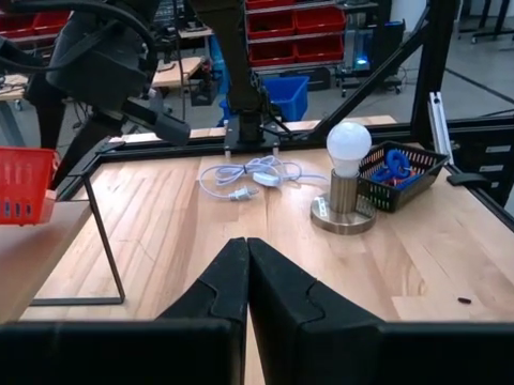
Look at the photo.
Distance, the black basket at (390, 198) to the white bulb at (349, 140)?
approx. 12.8 cm
